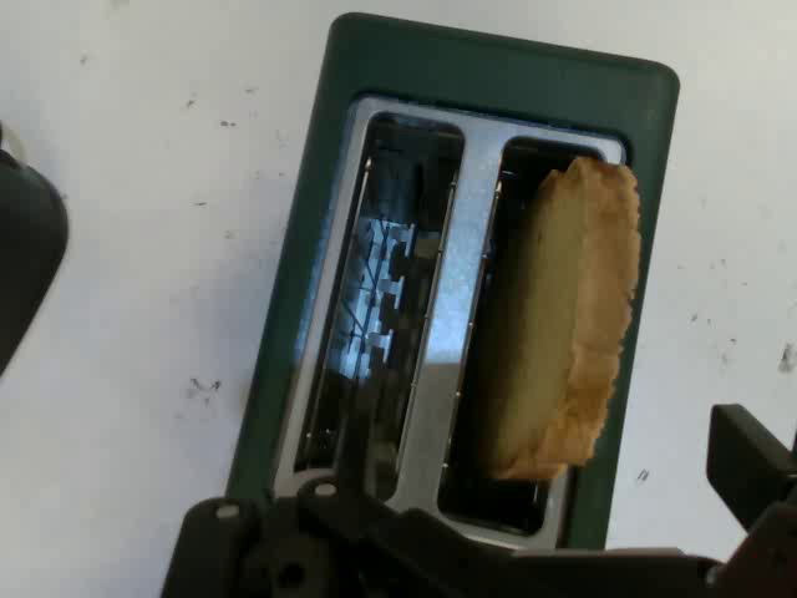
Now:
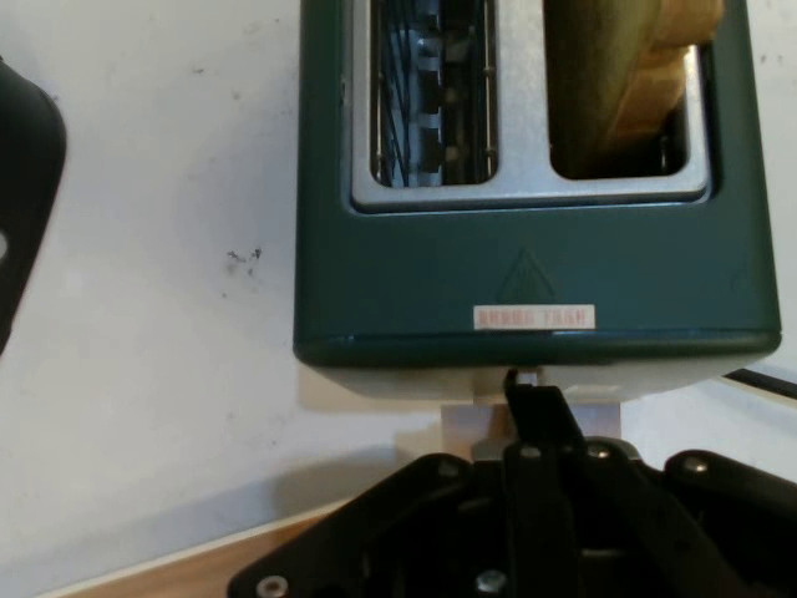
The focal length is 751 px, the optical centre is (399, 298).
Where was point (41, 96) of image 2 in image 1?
[51, 198]
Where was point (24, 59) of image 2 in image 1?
[44, 151]
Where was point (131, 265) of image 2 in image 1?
[101, 370]
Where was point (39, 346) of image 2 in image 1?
[4, 426]
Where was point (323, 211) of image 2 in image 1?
[246, 496]
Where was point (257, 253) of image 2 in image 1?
[216, 385]
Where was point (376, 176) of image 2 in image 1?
[298, 470]
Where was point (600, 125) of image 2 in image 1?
[491, 462]
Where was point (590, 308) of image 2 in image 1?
out of view
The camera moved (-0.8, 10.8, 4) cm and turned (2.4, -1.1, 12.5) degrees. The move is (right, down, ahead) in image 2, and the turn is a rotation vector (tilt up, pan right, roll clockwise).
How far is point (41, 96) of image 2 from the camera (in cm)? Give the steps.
Same point in image 1: (51, 198)
Lens distortion: small
With the camera's turn undone = (51, 198) rotated by (-2.4, 1.1, -12.5) degrees = (59, 305)
Parallax in y = 305 - 96 = 209 px
Pixels from centre = 305 - 298 = 7 px
Depth = (focal length · move down - pixels from centre · move ahead) / parallax = (751 · 10.8 - 7 · 4) / 209 = (8110.8 - 28) / 209 = 8082.8 / 209 = 38.7 cm
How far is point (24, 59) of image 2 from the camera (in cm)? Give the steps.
Same point in image 1: (44, 151)
Lens distortion: small
With the camera's turn undone = (44, 151) rotated by (-2.4, 1.1, -12.5) degrees = (44, 262)
Parallax in y = 262 - 59 = 203 px
Pixels from centre = 262 - 298 = -36 px
Depth = (focal length · move down - pixels from centre · move ahead) / parallax = (751 · 10.8 - (-36) · 4) / 203 = (8110.8 - (-144)) / 203 = 8254.8 / 203 = 40.7 cm
